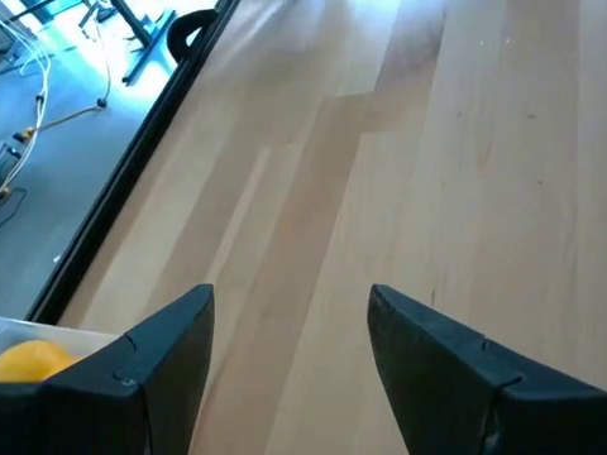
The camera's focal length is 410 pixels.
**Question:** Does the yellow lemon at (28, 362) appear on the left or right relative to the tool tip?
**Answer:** Left.

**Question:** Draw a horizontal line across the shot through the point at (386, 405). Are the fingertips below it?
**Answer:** No.

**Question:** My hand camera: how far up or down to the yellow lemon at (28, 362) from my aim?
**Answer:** Down: 129 mm.

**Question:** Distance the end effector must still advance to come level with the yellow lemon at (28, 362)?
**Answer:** 141 mm.

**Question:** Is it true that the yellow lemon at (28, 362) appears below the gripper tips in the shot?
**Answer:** Yes.

